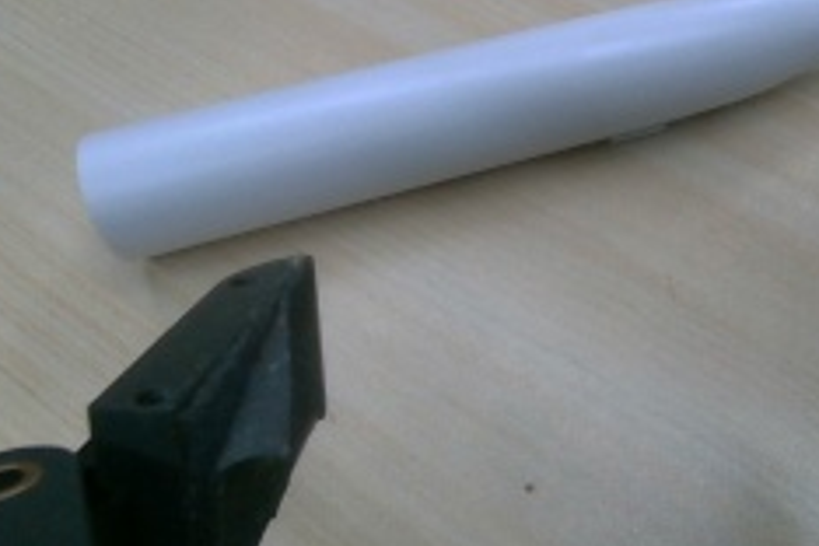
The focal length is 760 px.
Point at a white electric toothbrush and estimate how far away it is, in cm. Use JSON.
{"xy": [194, 176], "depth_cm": 14.0}
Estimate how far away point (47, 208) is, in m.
0.160
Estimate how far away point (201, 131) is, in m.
0.141
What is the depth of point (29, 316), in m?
0.147
